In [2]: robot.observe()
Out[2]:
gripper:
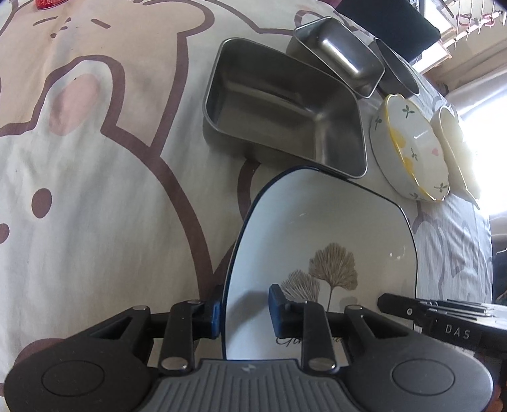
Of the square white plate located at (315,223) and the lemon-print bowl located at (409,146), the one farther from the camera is the lemon-print bowl.
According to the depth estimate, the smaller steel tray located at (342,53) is 289 mm from the camera.
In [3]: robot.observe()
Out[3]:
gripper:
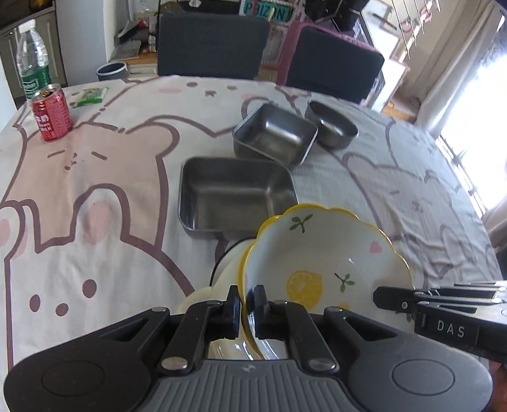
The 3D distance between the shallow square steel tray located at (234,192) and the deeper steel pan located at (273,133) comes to 160 mm.
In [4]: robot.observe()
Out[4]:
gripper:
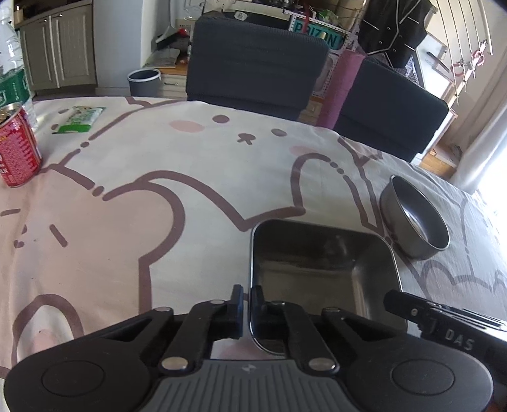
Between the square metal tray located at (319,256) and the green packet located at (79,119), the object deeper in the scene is the green packet.
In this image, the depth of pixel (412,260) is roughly 267 mm.
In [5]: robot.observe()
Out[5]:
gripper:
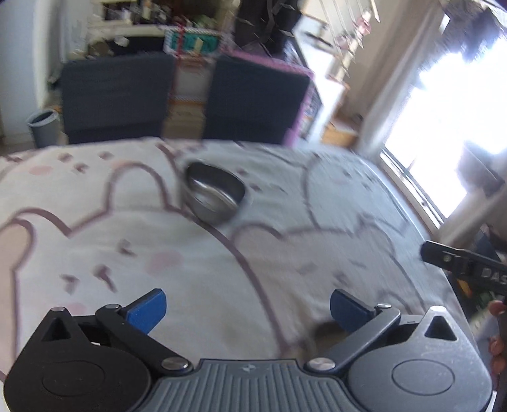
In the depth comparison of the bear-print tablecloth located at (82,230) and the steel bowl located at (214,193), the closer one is the bear-print tablecloth.
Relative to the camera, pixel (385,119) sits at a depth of 2315 mm.
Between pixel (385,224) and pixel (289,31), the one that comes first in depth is pixel (385,224).
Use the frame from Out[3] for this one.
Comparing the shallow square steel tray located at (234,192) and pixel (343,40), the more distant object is pixel (343,40).
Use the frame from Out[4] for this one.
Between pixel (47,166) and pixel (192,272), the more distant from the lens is pixel (47,166).
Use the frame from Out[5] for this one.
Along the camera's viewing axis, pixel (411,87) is 2080 mm out.
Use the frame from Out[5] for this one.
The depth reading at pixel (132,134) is 784 mm.
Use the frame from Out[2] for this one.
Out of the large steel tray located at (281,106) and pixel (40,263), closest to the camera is pixel (40,263).
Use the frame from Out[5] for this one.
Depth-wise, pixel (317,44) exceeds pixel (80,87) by 1117 mm.
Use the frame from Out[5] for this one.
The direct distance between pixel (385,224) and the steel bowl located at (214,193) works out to 360 mm.
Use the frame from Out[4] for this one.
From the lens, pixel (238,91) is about 694 mm away.
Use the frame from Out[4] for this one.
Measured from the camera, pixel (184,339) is 66 mm away.
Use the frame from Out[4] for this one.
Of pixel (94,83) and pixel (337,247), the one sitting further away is pixel (94,83).
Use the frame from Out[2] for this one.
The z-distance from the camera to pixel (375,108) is 301 mm.
